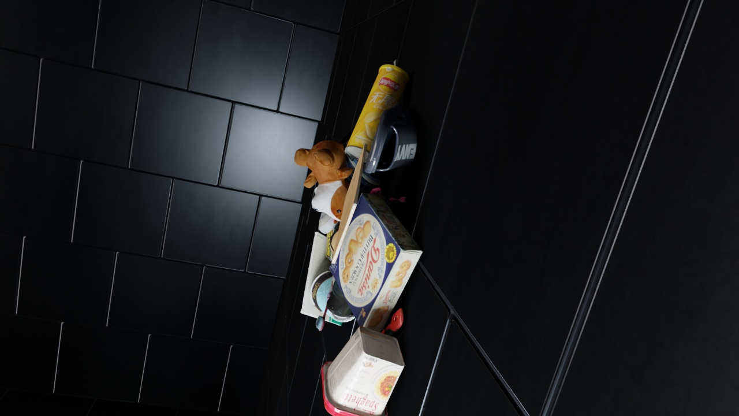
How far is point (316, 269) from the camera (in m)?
1.358
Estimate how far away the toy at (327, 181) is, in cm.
118.5
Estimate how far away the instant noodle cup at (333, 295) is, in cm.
125.1
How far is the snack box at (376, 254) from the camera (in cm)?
96.0
